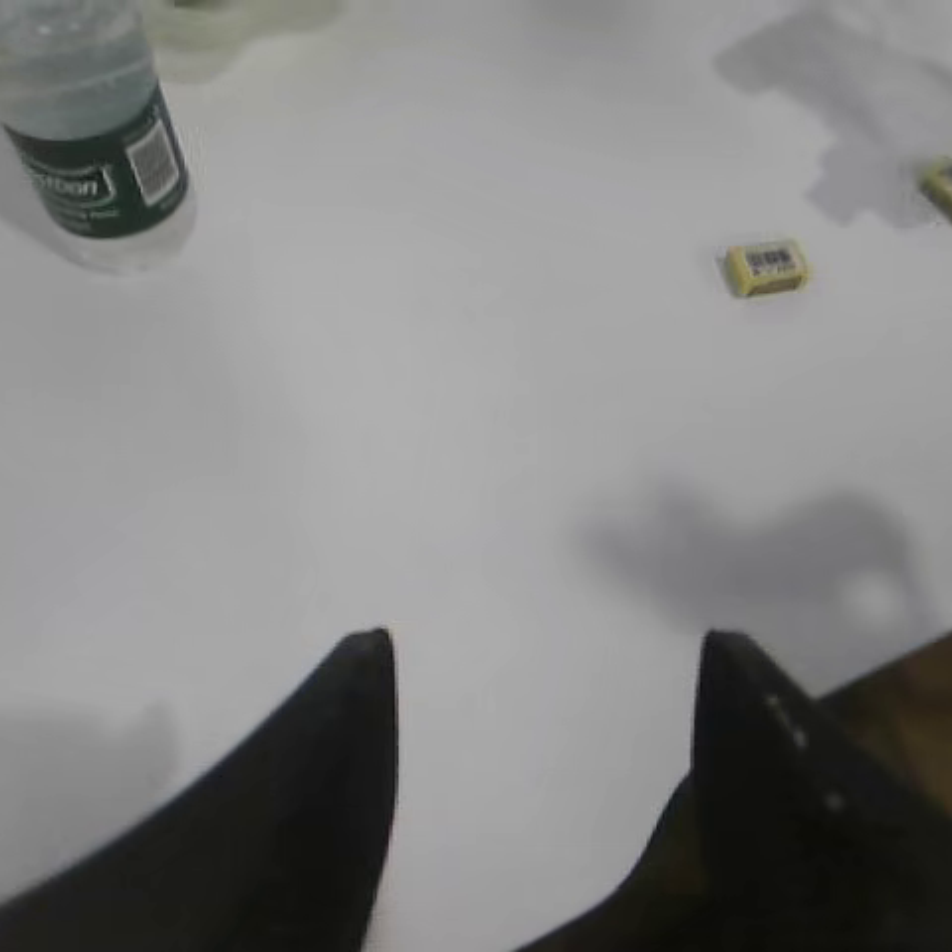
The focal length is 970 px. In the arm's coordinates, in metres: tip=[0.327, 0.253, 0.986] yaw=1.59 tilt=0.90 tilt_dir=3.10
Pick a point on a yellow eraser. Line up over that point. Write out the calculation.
Yellow eraser: pixel (758, 268)
Spot straight below the gripper: (478, 886)
Error right in the picture ~ 0.114 m
Error up in the picture ~ 0.248 m
Picture right, in the arm's axes = (cos(yaw), sin(yaw)) = (cos(1.59), sin(1.59)) = (-0.019, 1.000)
Picture up, in the arm's axes = (-sin(yaw), cos(yaw)) = (-1.000, -0.019)
Move = error right * picture right + error up * picture up = 0.114 * (-0.019, 1.000) + 0.248 * (-1.000, -0.019) = (-0.250, 0.109) m
Target = tip + move = (0.327, 0.253) + (-0.250, 0.109) = (0.077, 0.362) m
Distance to move = sqrt((-0.250)**2 + 0.109**2) = 0.273 m
Lined up to begin with (within 0.02 m)? 0.273 >= 0.02, so no
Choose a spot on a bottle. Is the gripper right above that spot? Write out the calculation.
Bottle: pixel (62, 68)
Spot straight below the gripper: (478, 886)
Error right in the picture ~ -0.152 m
Error up in the picture ~ 0.241 m
Picture right, in the arm's axes = (cos(yaw), sin(yaw)) = (cos(1.59), sin(1.59)) = (-0.019, 1.000)
Picture up, in the arm's axes = (-sin(yaw), cos(yaw)) = (-1.000, -0.019)
Move = error right * picture right + error up * picture up = -0.152 * (-0.019, 1.000) + 0.241 * (-1.000, -0.019) = (-0.238, -0.157) m
Target = tip + move = (0.327, 0.253) + (-0.238, -0.157) = (0.089, 0.096) m
Distance to move = sqrt((-0.238)**2 + (-0.157)**2) = 0.285 m
Lined up (within 0.02 m)? 0.285 >= 0.02, so no
